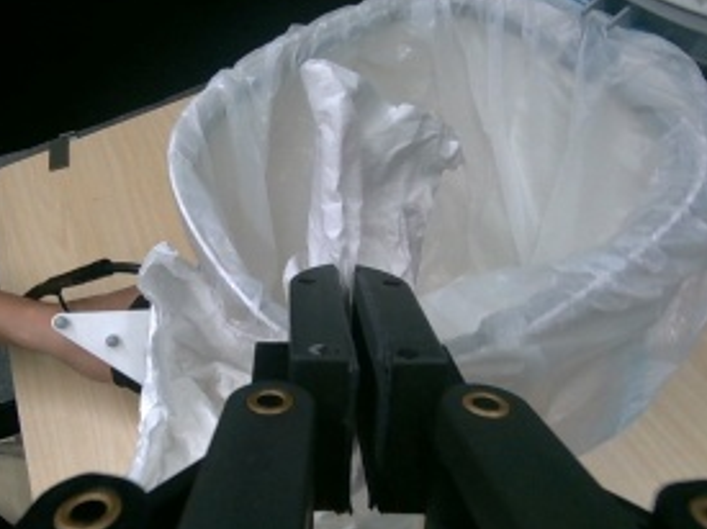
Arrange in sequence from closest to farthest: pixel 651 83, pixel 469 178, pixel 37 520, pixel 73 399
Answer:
pixel 37 520
pixel 651 83
pixel 469 178
pixel 73 399

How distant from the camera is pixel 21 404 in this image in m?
0.419

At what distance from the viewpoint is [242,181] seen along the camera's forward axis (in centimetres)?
27.7

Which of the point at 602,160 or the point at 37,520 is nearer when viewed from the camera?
the point at 37,520

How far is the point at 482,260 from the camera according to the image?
0.414 m

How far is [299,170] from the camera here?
0.313 meters

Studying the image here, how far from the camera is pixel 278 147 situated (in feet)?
0.958

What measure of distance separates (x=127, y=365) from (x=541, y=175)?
247 millimetres

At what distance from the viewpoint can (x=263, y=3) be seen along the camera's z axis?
128.6cm

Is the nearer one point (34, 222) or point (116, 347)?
point (116, 347)

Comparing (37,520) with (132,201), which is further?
(132,201)

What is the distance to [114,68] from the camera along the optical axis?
4.013ft

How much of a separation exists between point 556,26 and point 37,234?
18.69 inches

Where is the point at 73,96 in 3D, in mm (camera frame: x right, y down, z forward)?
(-651, -393, 1229)

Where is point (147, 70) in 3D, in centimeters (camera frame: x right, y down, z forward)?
(-48.8, -46.1, 127.7)

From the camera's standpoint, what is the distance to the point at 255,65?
26.5cm

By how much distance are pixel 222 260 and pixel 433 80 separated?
0.191 meters

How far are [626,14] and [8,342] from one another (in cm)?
41.6

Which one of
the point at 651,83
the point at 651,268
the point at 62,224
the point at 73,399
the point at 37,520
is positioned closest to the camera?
the point at 37,520

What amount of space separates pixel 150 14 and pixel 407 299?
50.22 inches

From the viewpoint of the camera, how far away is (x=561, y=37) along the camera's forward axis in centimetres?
27.5

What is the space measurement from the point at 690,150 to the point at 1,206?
57.6cm

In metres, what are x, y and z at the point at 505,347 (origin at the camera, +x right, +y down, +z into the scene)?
(0.047, 0.026, 0.182)
